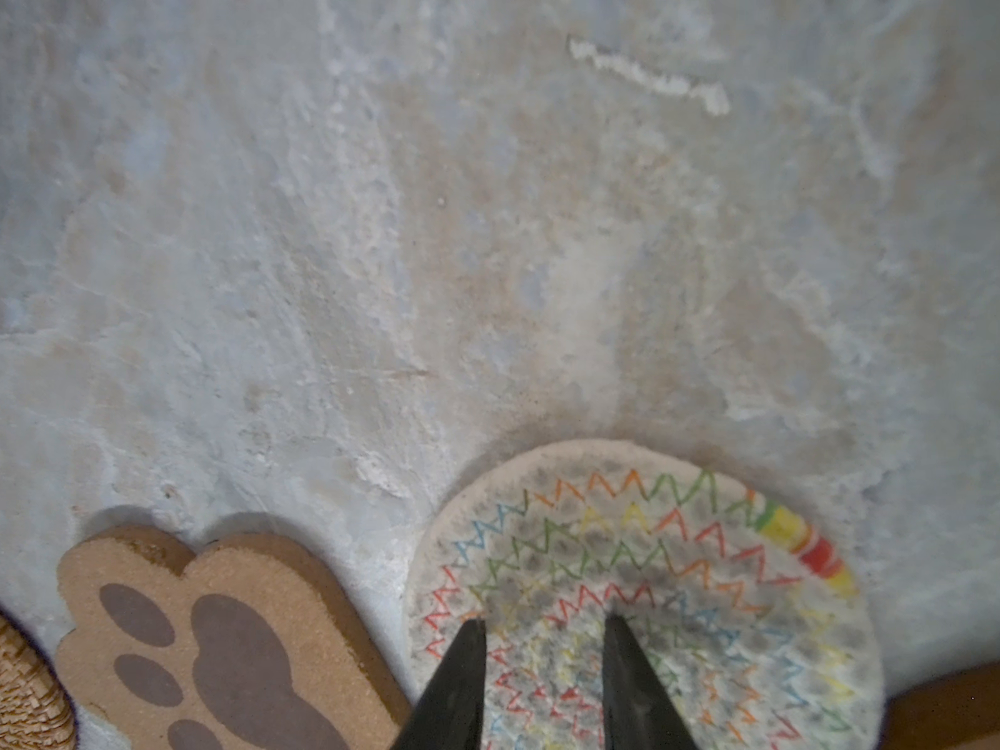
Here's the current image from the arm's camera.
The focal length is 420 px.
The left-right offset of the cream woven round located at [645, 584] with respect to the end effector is 2.2 cm to the right.
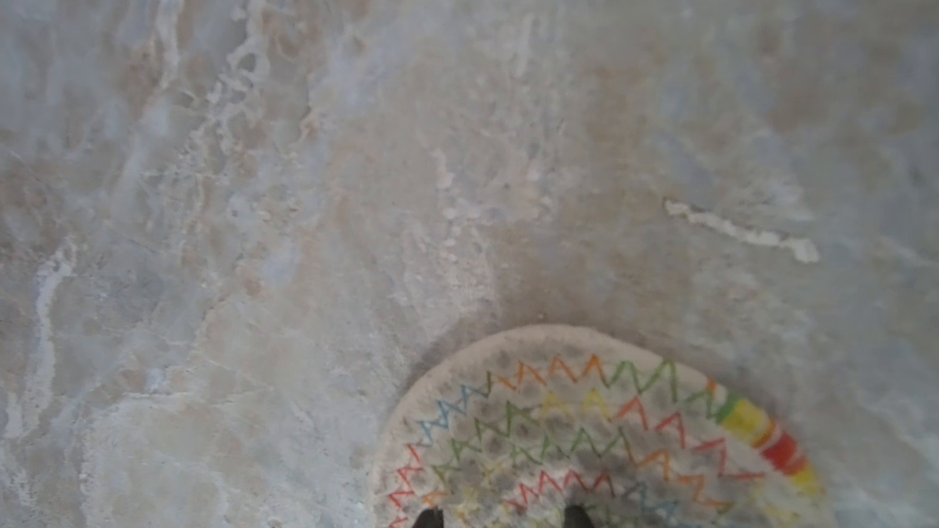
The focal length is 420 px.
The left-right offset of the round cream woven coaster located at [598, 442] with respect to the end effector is 2.1 cm to the right.
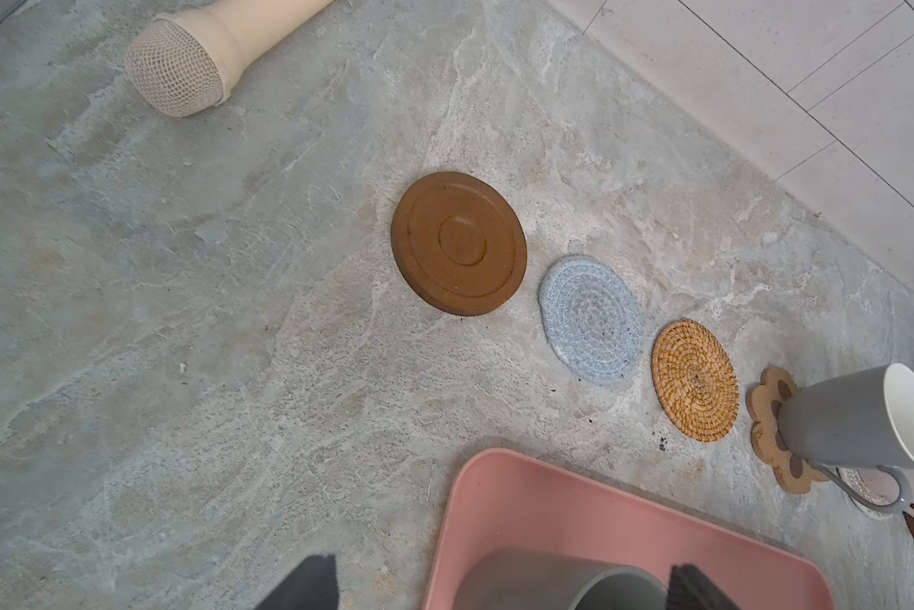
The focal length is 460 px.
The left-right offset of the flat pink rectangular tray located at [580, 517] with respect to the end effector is 5.3 cm to the right.
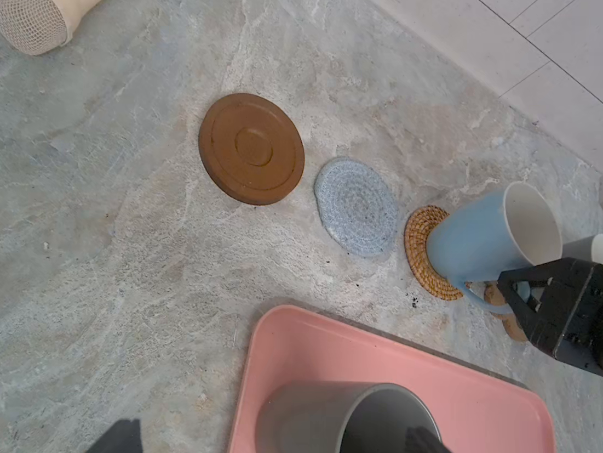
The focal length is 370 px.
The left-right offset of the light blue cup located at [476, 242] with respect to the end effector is 19.5 cm to the right.
